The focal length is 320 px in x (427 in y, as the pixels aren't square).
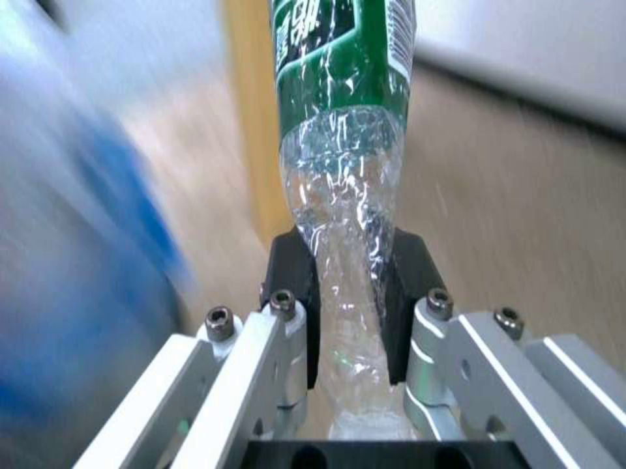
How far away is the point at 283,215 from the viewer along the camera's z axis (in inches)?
21.64

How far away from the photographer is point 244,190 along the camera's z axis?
2.242 ft

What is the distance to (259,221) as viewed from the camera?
1.865 ft

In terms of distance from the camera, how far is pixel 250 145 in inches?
18.68

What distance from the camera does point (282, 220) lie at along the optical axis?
1.821ft

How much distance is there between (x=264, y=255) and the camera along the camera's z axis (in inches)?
22.90

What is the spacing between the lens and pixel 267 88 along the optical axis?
43.4 centimetres

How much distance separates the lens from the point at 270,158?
1.594 feet
